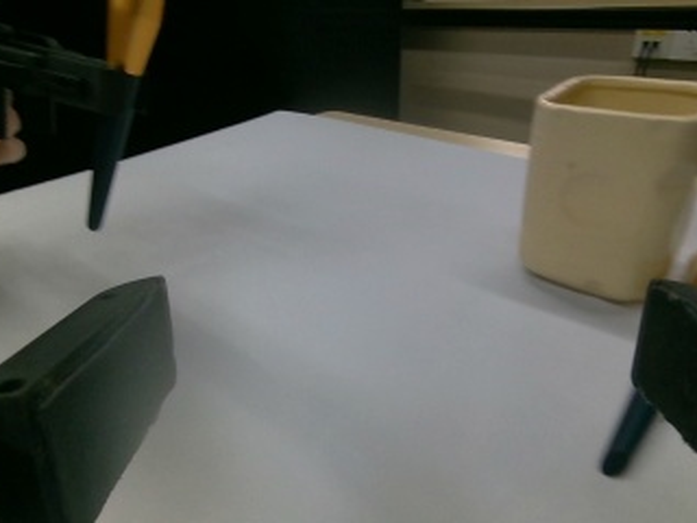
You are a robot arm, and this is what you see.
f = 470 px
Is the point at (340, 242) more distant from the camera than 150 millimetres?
Yes
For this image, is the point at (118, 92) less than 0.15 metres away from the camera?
No
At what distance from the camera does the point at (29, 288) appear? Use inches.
13.4 inches, roughly.
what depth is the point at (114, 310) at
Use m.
About 0.076 metres.
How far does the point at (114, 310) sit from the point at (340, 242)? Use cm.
Somewhere around 28.5 centimetres.
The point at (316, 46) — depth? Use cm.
Its depth is about 126.9 centimetres.
